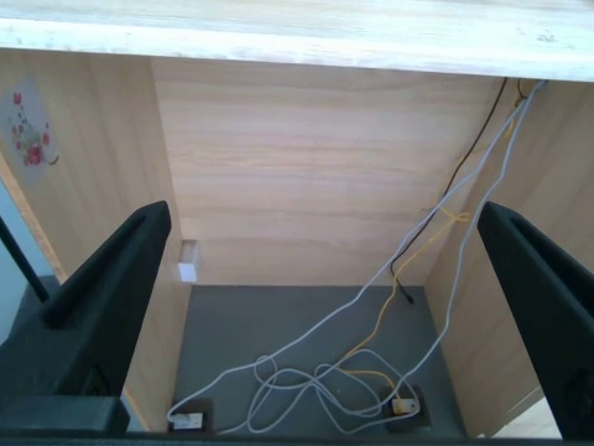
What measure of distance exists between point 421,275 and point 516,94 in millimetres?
591

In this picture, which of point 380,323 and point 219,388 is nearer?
point 219,388

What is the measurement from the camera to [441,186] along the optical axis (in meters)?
1.002

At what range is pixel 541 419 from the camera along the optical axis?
0.843 metres

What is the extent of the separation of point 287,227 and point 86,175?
636mm

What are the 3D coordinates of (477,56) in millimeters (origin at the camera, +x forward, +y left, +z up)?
(270, -117, 107)

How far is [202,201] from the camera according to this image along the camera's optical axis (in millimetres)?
993

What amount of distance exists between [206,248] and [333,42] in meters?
0.910

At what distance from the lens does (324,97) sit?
821mm

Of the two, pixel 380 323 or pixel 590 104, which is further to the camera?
pixel 380 323

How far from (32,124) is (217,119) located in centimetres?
48.8

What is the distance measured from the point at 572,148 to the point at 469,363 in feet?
1.852

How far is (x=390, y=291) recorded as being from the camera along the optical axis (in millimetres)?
1253

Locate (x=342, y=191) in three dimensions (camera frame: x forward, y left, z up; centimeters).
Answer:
(99.5, -10.8, 7.3)

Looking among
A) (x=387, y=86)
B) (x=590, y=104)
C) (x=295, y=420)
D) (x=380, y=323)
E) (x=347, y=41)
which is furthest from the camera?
(x=380, y=323)

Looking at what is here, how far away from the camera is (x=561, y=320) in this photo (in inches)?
3.71

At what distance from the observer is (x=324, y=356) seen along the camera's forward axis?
111.2 centimetres

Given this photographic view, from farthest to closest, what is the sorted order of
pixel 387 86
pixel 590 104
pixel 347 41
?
pixel 387 86
pixel 590 104
pixel 347 41

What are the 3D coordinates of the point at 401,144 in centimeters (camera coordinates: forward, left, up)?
(90.9, -22.8, 17.0)

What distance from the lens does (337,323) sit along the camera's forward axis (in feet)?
3.856

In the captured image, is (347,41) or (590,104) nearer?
(347,41)

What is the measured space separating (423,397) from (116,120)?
0.958 meters

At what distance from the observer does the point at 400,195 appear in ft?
3.331
